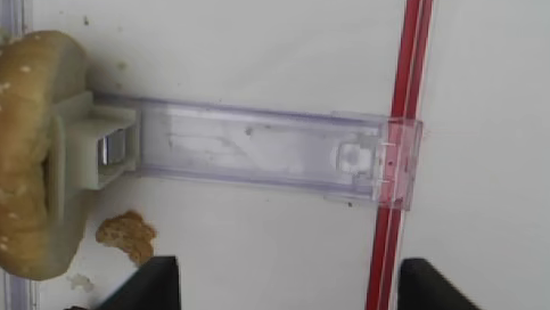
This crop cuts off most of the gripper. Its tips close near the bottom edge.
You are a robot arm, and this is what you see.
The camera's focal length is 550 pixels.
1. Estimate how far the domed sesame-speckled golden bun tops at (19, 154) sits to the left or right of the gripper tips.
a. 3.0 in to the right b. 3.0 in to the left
b. 3.0 in to the left
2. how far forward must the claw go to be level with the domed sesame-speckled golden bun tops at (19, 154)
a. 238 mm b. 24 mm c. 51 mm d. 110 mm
c. 51 mm
